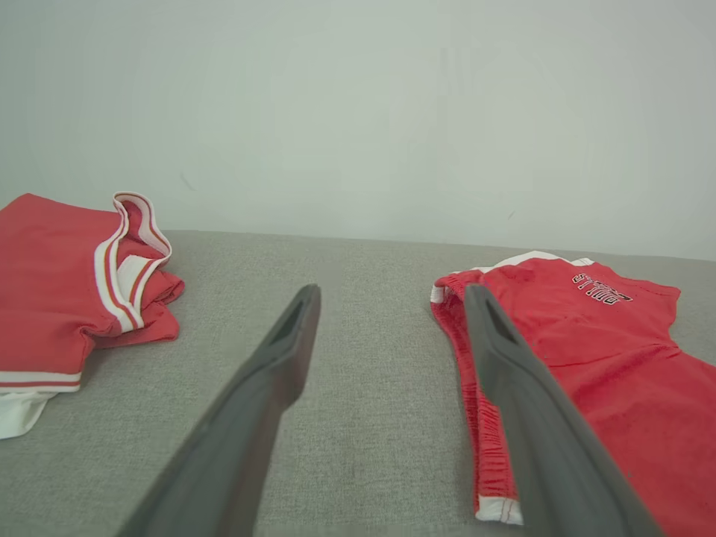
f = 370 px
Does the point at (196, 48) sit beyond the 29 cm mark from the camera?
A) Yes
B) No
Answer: A)
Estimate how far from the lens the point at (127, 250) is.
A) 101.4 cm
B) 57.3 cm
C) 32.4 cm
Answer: C)
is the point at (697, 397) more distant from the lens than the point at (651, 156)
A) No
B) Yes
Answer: A)
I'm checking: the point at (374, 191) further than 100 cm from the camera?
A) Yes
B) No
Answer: B)
